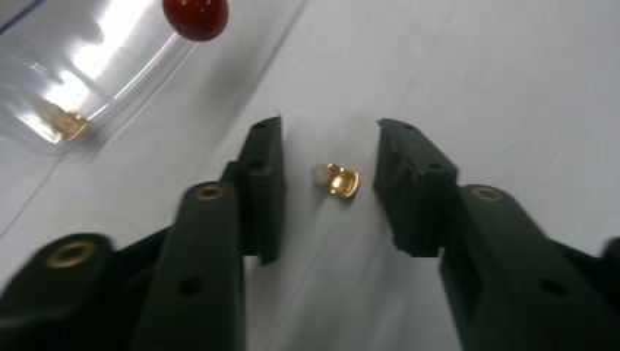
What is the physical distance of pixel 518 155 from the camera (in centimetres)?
11.1

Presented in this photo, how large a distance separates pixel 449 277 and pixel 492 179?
53 mm

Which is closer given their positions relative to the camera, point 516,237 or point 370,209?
point 516,237

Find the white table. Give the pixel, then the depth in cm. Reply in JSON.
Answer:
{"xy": [496, 81], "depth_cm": 11.6}

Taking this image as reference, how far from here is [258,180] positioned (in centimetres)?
7.3

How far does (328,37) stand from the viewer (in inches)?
4.63

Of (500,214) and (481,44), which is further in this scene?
(481,44)

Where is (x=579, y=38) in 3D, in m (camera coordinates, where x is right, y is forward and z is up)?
(0.103, 0.120, 0.052)

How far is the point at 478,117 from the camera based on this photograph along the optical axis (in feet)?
0.371

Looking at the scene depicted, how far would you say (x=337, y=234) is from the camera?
10.4 centimetres

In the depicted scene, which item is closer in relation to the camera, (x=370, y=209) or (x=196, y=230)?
(x=196, y=230)

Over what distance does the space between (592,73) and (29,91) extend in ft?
0.675

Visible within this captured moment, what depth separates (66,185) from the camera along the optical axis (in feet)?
0.350

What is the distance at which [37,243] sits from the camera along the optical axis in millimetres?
103

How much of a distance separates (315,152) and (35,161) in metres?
0.096

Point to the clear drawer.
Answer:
(88, 66)

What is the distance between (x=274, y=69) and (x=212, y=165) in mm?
41

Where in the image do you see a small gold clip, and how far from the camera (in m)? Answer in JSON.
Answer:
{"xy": [337, 180], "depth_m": 0.106}

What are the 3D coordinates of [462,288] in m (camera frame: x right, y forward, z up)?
(0.032, 0.067, -0.024)

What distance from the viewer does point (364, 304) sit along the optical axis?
0.329ft
